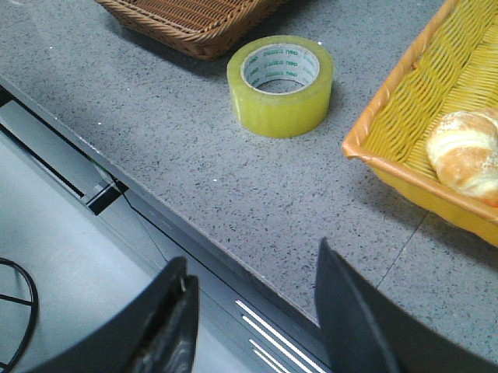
Prompt: How far would the fingers have to move in a straight line to touch the tape at (288,114)? (Unit: centimetres) Digits only.
Response: 28.4

Prompt: What's the left-right separation from the fingertips to the yellow basket at (445,74)? (Unit: centimetres)
Response: right: 20.3

Prompt: The yellow basket at (445,74) — how far ahead of the fingertips along the approach axis? (Unit: centimetres) Digits only.
Response: 32.2

